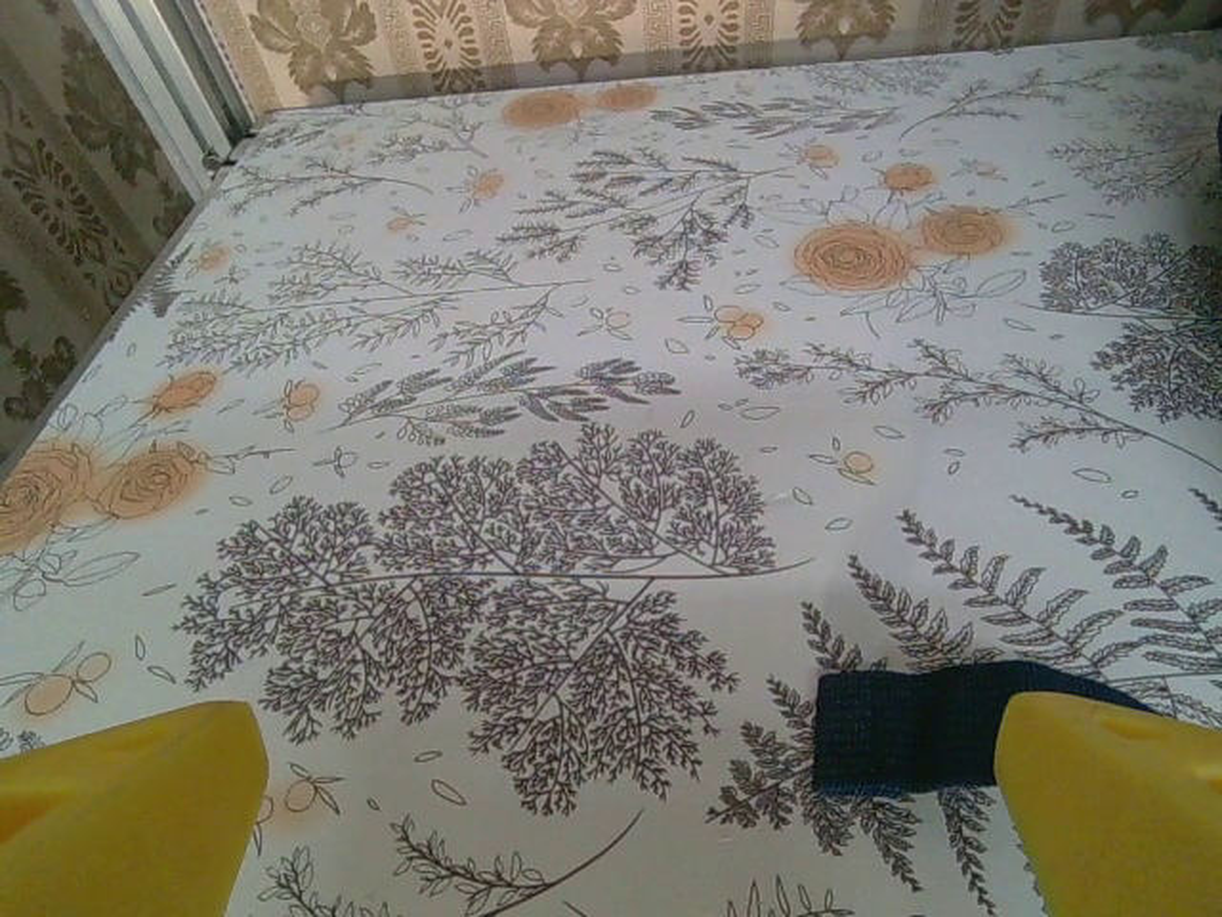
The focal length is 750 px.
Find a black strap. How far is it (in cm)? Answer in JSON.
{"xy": [915, 726], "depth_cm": 15.0}
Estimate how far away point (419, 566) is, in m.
0.198
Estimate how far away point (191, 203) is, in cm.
42.6
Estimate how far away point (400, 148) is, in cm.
34.9
